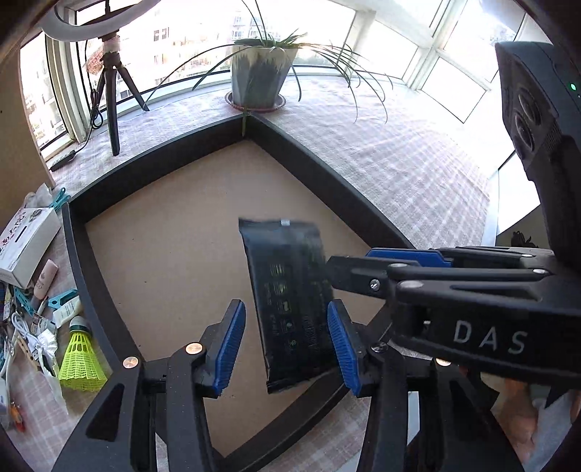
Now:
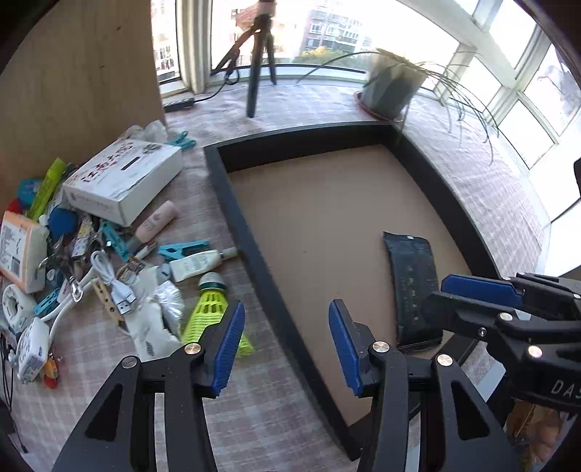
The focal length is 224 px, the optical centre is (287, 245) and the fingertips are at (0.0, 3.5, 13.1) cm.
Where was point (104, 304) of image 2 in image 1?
[27, 355]
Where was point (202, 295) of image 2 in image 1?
[71, 336]
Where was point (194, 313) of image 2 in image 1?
[66, 353]
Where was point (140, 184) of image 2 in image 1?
[24, 252]
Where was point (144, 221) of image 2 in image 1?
[37, 281]
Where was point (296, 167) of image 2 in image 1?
[153, 191]
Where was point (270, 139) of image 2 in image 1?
[122, 173]
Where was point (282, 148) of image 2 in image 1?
[138, 176]
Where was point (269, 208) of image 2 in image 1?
[125, 242]
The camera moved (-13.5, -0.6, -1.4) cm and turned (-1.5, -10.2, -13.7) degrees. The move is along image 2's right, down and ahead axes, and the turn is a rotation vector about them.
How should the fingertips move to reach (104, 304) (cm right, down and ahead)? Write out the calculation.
Match in image 1: (27, 355)
Lens distortion: too large to triangulate
Depth: about 16.7 cm
Right of the camera: about -18.7 cm
Down from the camera: about 6.1 cm
Offset = (right, down, depth) - fingertips = (-18.7, 6.1, 16.7) - (0.0, 3.5, 13.1) = (-18.7, 2.6, 3.6) cm
Between the fingers? no
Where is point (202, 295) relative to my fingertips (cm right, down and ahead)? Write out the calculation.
Match in image 1: (71, 336)
Lens distortion: too large to triangulate
Depth: about 18.9 cm
Right of the camera: about -7.7 cm
Down from the camera: about 4.4 cm
Offset = (right, down, depth) - fingertips = (-7.7, 4.4, 18.9) - (0.0, 3.5, 13.1) = (-7.7, 0.9, 5.8) cm
Between the fingers? no
